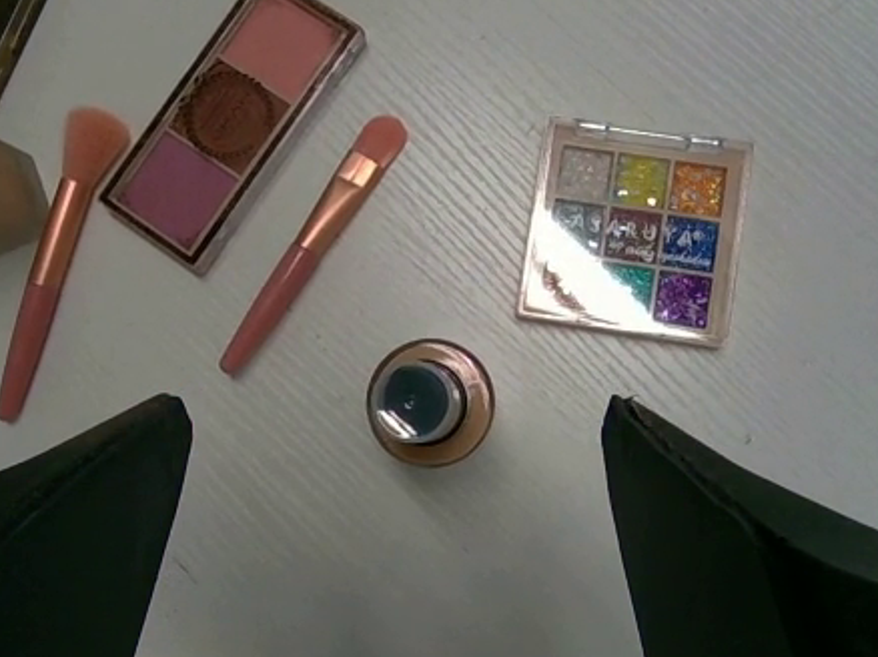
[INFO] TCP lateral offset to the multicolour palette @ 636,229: 7.8 centimeters right
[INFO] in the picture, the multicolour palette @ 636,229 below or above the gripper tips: above
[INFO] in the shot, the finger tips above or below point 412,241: below
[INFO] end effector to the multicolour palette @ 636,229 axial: 11.7 centimeters
